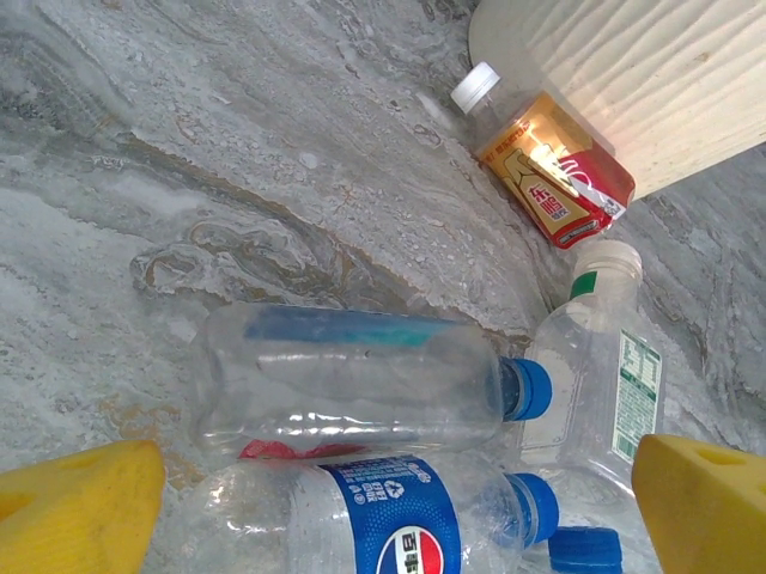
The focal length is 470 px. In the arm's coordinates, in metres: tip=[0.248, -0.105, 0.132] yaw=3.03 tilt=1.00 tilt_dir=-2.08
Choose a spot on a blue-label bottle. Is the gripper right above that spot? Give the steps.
Blue-label bottle: pixel (383, 526)
Spot straight below the gripper: (276, 480)
Gap right in the picture ≈ 0.032 m
Gap up in the picture ≈ -0.014 m
Picture right, in the arm's axes = (cos(yaw), sin(yaw)) = (cos(3.03), sin(3.03)) = (-0.994, 0.111)
Picture up, in the arm's axes = (-sin(yaw), cos(yaw)) = (-0.111, -0.994)
Move = gap right × picture right + gap up × picture up = 0.032 × (-0.994, 0.111) + (-0.014) × (-0.111, -0.994) = (-0.030, 0.017) m
Goal = tip + move = (0.248, -0.105) + (-0.030, 0.017) = (0.218, -0.088) m
Length of the move = √((-0.030)² + 0.017²) = 0.034 m
Lined up (within 0.02 m)? 0.034 ≥ 0.02, so no
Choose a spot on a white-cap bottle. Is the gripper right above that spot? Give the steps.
White-cap bottle: pixel (599, 371)
Spot straight below the gripper: (276, 480)
Gap right in the picture ≈ 0.152 m
Gap up in the picture ≈ 0.053 m
Picture right, in the arm's axes = (cos(yaw), sin(yaw)) = (cos(3.03), sin(3.03)) = (-0.994, 0.111)
Picture up, in the arm's axes = (-sin(yaw), cos(yaw)) = (-0.111, -0.994)
Move = gap right × picture right + gap up × picture up = 0.152 × (-0.994, 0.111) + 0.053 × (-0.111, -0.994) = (-0.157, -0.036) m
Goal = tip + move = (0.248, -0.105) + (-0.157, -0.036) = (0.091, -0.141) m
Length of the move = √((-0.157)² + (-0.036)²) = 0.161 m
Lined up (within 0.02 m)? 0.161 ≥ 0.02, so no
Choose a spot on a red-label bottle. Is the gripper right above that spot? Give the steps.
Red-label bottle: pixel (551, 168)
Spot straight below the gripper: (276, 480)
Gap right in the picture ≈ 0.151 m
Gap up in the picture ≈ 0.182 m
Picture right, in the arm's axes = (cos(yaw), sin(yaw)) = (cos(3.03), sin(3.03)) = (-0.994, 0.111)
Picture up, in the arm's axes = (-sin(yaw), cos(yaw)) = (-0.111, -0.994)
Move = gap right × picture right + gap up × picture up = 0.151 × (-0.994, 0.111) + 0.182 × (-0.111, -0.994) = (-0.170, -0.164) m
Goal = tip + move = (0.248, -0.105) + (-0.170, -0.164) = (0.078, -0.269) m
Length of the move = √((-0.170)² + (-0.164)²) = 0.236 m
Lined up (within 0.02 m)? 0.236 ≥ 0.02, so no
